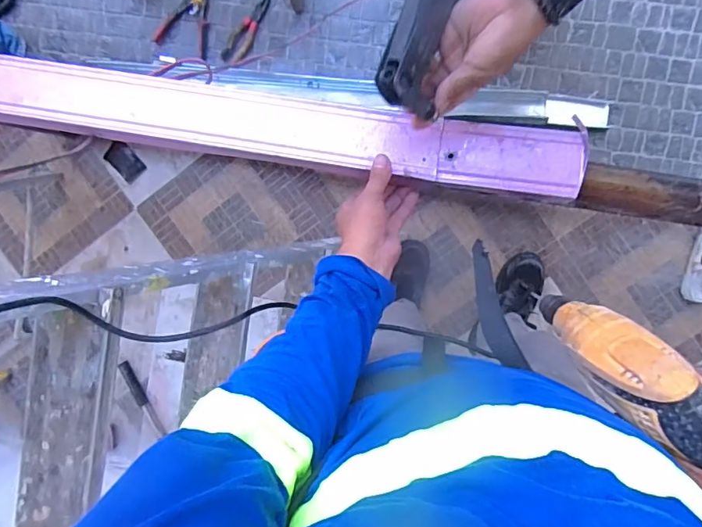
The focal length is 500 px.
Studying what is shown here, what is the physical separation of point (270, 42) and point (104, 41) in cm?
48.1

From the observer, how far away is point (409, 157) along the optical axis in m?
0.57

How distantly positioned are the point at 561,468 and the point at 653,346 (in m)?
0.19

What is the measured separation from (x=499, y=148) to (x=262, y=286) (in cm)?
99.7

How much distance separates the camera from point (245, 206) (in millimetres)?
1414

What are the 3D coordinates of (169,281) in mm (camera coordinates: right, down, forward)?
(-214, 21, 589)

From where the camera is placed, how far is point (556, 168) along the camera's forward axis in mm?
553

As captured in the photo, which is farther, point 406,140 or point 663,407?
point 406,140

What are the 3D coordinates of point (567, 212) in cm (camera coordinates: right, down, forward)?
(57.0, -13.6, 132.8)

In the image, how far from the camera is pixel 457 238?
4.472 feet

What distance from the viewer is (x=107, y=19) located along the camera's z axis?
1391 mm

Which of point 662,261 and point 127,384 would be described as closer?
point 662,261

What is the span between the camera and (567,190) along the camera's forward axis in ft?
1.82

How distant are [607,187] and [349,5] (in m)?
1.00

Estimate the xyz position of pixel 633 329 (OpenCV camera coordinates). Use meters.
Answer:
(0.243, 0.057, 0.437)

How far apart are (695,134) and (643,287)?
0.41 metres

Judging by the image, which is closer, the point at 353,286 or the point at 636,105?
the point at 353,286

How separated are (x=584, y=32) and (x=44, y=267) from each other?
1644 mm

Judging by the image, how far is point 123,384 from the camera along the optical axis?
1.50 meters

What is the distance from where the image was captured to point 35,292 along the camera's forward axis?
450 millimetres

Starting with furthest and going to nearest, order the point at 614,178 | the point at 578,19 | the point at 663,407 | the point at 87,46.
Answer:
1. the point at 87,46
2. the point at 578,19
3. the point at 614,178
4. the point at 663,407

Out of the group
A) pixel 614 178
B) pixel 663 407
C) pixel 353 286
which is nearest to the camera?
pixel 663 407

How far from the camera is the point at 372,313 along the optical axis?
47.4 centimetres
